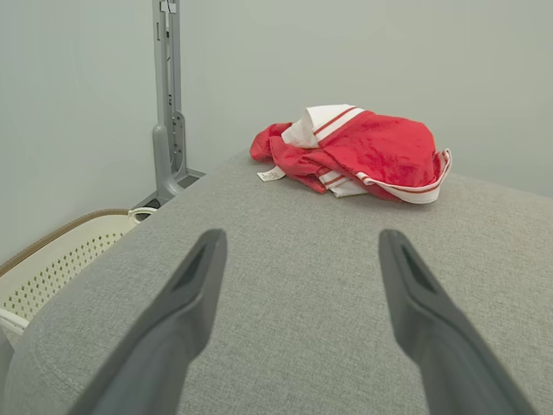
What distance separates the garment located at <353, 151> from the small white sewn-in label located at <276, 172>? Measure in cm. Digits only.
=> 10.3
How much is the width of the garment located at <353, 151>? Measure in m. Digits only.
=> 0.101
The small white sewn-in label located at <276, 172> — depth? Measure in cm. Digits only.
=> 48.6
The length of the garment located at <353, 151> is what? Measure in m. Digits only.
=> 0.235
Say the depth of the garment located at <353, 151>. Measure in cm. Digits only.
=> 43.6
